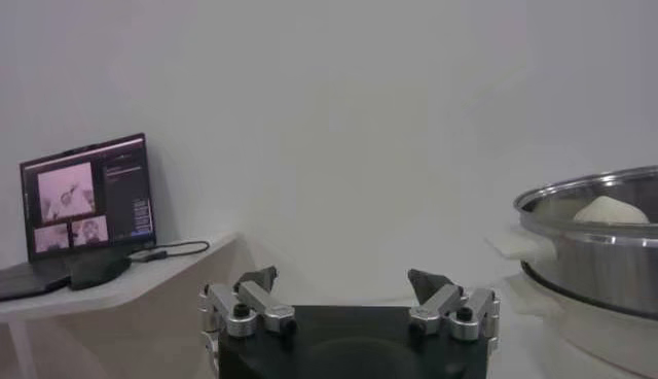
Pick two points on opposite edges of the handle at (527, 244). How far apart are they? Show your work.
Physical size ≈ 7.3 cm
Opposite edges: (485, 238), (554, 248)
Apparent size = √((554 − 485)² + (248 − 238)²) = 70 px
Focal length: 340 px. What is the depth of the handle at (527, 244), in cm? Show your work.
Depth = focal length × physical size / apparent size = 340 × 7.3 / 70 = 35.5 cm
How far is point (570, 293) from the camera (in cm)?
31.0
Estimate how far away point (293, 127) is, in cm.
72.5
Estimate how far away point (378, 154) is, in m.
0.693
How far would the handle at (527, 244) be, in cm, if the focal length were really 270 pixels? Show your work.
Depth = focal length × physical size / apparent size = 270 × 7.3 / 70 = 28.2 cm
